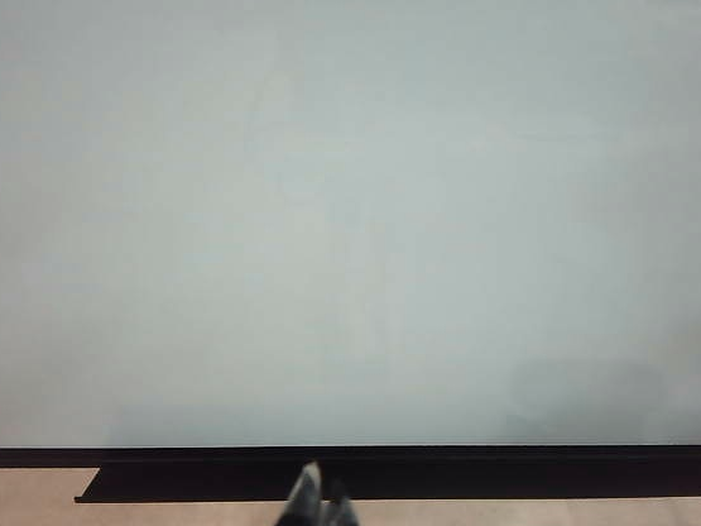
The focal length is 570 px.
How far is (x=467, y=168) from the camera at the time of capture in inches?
18.90

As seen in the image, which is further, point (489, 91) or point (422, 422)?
point (422, 422)

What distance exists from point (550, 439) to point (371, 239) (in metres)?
0.293

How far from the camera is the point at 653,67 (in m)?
0.448

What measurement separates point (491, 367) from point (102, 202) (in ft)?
1.261

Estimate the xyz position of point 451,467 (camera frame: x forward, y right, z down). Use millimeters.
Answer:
(559, 100, 202)

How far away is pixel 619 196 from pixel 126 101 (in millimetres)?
414

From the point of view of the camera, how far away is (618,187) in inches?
19.09

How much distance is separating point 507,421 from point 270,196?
1.083 feet

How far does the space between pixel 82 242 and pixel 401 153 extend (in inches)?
11.22

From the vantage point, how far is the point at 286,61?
45.0 centimetres

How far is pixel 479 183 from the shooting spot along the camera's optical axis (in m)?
0.485

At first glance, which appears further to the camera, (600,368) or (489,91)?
(600,368)

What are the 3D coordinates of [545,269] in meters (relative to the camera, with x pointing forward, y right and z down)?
(0.515, 0.177, 0.006)

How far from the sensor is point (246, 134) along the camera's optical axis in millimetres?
472

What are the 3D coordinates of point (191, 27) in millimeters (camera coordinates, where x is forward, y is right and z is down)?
(443, -119, -177)

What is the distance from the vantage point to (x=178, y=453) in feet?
1.922

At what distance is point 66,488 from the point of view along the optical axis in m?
0.551

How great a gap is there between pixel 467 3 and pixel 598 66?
11.5 cm

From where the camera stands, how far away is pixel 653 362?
55.3cm
